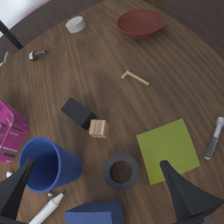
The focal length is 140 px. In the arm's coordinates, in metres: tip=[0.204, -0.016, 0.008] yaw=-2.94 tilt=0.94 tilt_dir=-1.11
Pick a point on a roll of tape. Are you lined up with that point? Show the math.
Roll of tape: at (110, 174)
Going straight down, the gripper lands at: (121, 166)
Offset right in the image ≈ -0.013 m
Offset up in the image ≈ -0.012 m
Image right, in the arm's axes = (cos(yaw), sin(yaw)) = (cos(-2.94), sin(-2.94)) = (-0.980, -0.200)
Image up, in the arm's axes = (-sin(yaw), cos(yaw)) = (0.200, -0.980)
Move = offset right × image right + offset up × image up = -0.013 × (-0.980, -0.200) + (-0.012) × (0.200, -0.980) = (0.010, 0.014) m
Target = tip + move = (0.204, -0.016) + (0.010, 0.014) = (0.214, -0.002) m
Distance to move = √(0.010² + 0.014²) = 0.017 m
Lined up (within 0.02 m)? 0.017 < 0.02, so yes
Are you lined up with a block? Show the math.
Block: at (99, 128)
Going straight down, the gripper lands at: (121, 166)
Offset right in the image ≈ -0.027 m
Offset up in the image ≈ 0.057 m
Image right, in the arm's axes = (cos(yaw), sin(yaw)) = (cos(-2.94), sin(-2.94)) = (-0.980, -0.200)
Image up, in the arm's axes = (-sin(yaw), cos(yaw)) = (0.200, -0.980)
Move = offset right × image right + offset up × image up = -0.027 × (-0.980, -0.200) + 0.057 × (0.200, -0.980) = (0.038, -0.050) m
Target = tip + move = (0.204, -0.016) + (0.038, -0.050) = (0.242, -0.066) m
Distance to move = √(0.038² + (-0.050)²) = 0.063 m
Lined up (within 0.02 m)? 0.063 ≥ 0.02, so no
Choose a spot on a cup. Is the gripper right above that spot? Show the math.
Cup: at (50, 165)
Going straight down, the gripper lands at: (121, 166)
Offset right in the image ≈ -0.114 m
Offset up in the image ≈ -0.001 m
Image right, in the arm's axes = (cos(yaw), sin(yaw)) = (cos(-2.94), sin(-2.94)) = (-0.980, -0.200)
Image up, in the arm's axes = (-sin(yaw), cos(yaw)) = (0.200, -0.980)
Move = offset right × image right + offset up × image up = -0.114 × (-0.980, -0.200) + (-0.001) × (0.200, -0.980) = (0.112, 0.024) m
Target = tip + move = (0.204, -0.016) + (0.112, 0.024) = (0.316, 0.008) m
Distance to move = √(0.112² + 0.024²) = 0.115 m
Lined up (within 0.02 m)? 0.115 ≥ 0.02, so no
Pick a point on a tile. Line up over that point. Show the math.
Tile: at (169, 148)
Going straight down, the gripper lands at: (121, 166)
Offset right in the image ≈ 0.073 m
Offset up in the image ≈ 0.021 m
Image right, in the arm's axes = (cos(yaw), sin(yaw)) = (cos(-2.94), sin(-2.94)) = (-0.980, -0.200)
Image up, in the arm's axes = (-sin(yaw), cos(yaw)) = (0.200, -0.980)
Move = offset right × image right + offset up × image up = 0.073 × (-0.980, -0.200) + 0.021 × (0.200, -0.980) = (-0.067, -0.035) m
Target = tip + move = (0.204, -0.016) + (-0.067, -0.035) = (0.137, -0.051) m
Distance to move = √((-0.067)² + (-0.035)²) = 0.076 m
Lined up before the move (within 0.02 m)? 0.076 ≥ 0.02, so no
